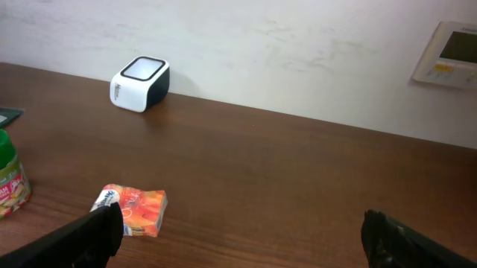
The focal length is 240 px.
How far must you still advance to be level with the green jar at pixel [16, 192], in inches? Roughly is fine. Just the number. 6
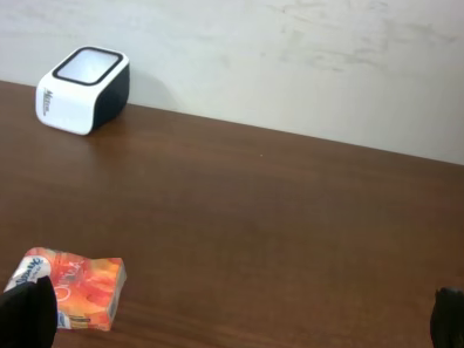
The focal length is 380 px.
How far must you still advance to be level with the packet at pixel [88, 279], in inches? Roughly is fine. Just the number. 6
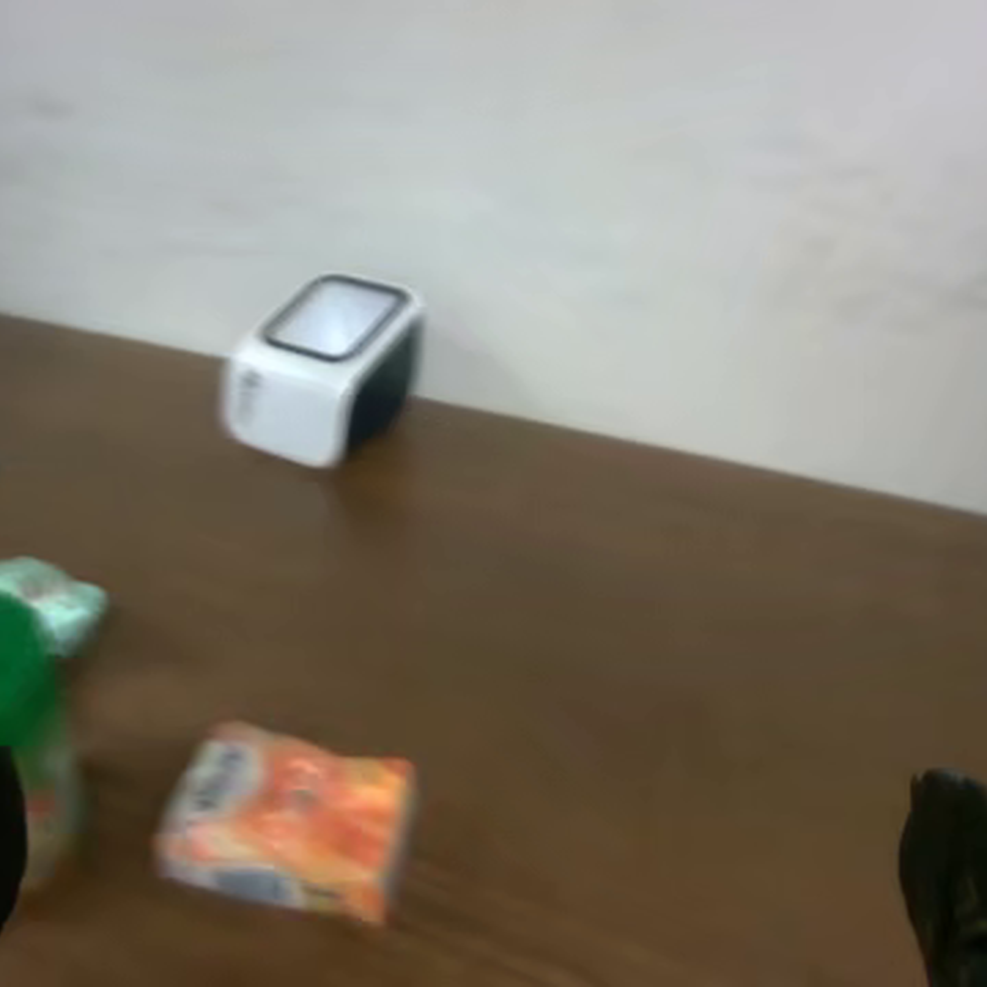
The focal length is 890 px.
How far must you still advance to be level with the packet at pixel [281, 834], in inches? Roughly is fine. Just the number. 6
